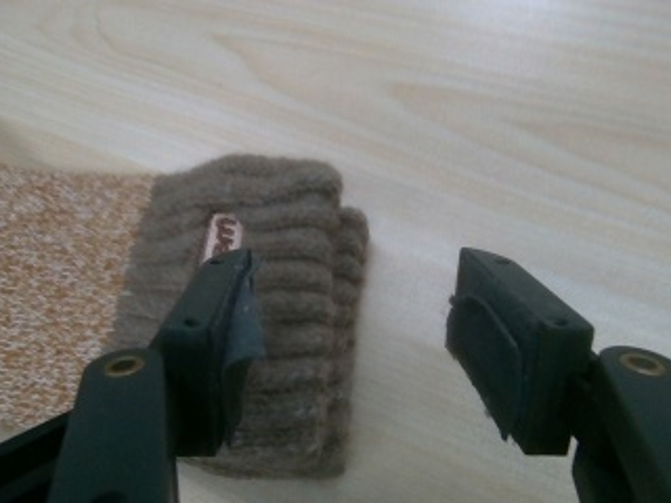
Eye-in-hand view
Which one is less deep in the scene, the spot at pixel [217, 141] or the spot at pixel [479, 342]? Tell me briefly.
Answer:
The spot at pixel [479, 342], it seems.
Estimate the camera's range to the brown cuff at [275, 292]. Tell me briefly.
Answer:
Approximately 12.0 cm.
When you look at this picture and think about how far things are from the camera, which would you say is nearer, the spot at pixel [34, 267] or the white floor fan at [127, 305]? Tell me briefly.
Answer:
I can't find the white floor fan in this picture.
